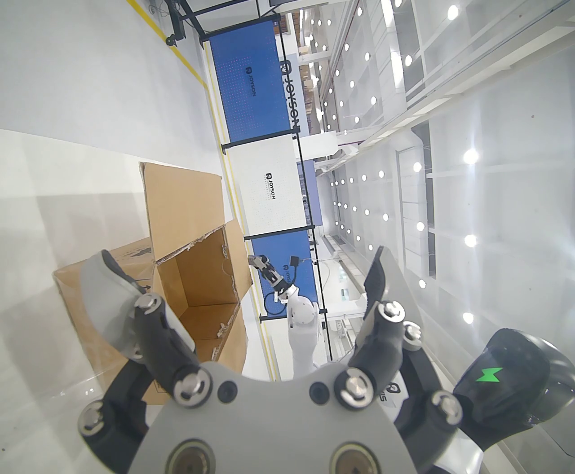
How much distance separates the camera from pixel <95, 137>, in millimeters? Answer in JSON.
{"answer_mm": 984}

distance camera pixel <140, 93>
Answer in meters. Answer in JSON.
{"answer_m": 1.366}

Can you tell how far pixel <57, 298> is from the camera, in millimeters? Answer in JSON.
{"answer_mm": 263}

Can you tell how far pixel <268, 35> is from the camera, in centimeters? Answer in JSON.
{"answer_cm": 234.7}

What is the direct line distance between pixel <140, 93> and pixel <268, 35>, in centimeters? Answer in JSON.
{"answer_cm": 188.3}

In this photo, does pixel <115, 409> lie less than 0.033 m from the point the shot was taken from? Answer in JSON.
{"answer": false}

